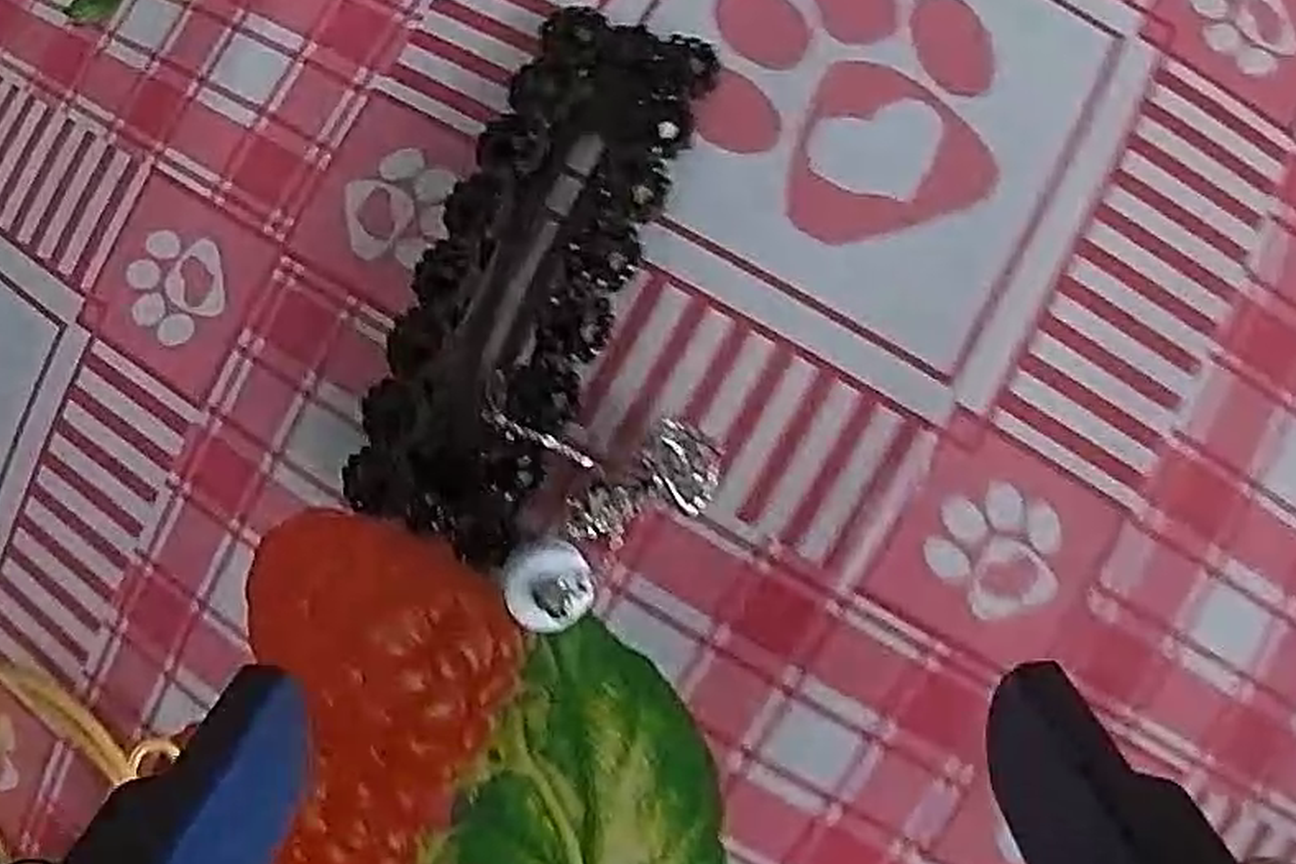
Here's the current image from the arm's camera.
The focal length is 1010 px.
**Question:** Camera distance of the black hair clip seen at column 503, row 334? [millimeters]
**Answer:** 134

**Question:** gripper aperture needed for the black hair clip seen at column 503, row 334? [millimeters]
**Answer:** 27

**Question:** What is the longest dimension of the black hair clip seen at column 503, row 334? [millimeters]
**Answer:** 78

